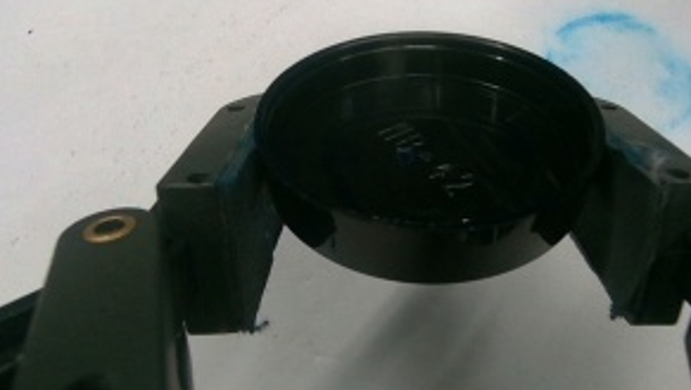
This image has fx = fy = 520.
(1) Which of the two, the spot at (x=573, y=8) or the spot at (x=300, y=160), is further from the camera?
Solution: Checking the spot at (x=573, y=8) against the spot at (x=300, y=160), the farther from the camera turns out to be the spot at (x=573, y=8).
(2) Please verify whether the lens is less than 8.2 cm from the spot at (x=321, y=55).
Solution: No.
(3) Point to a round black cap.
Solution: (x=428, y=148)
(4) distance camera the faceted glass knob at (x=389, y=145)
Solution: I'd need a view that shows the faceted glass knob, and this one doesn't.
